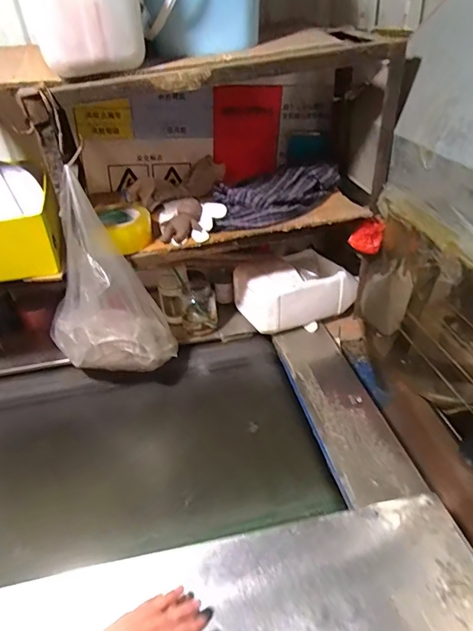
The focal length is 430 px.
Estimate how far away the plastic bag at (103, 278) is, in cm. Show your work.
Endpoints: (62, 174), (176, 356)
True span ≈ 40.5 cm
Span in pixels = √((176 - 62)² + (356 - 174)²) = 215 px
Distance from the camera = focal length · true span / span in pixels = 430 · 40.5 / 215 = 81.0 cm
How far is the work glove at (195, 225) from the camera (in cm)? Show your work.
Endpoints: (157, 220), (227, 212)
True span ≈ 14.5 cm
Span in pixels = √((227 - 157)² + (220 - 212)²) = 70 px
Distance from the camera = focal length · true span / span in pixels = 430 · 14.5 / 70 = 89.1 cm
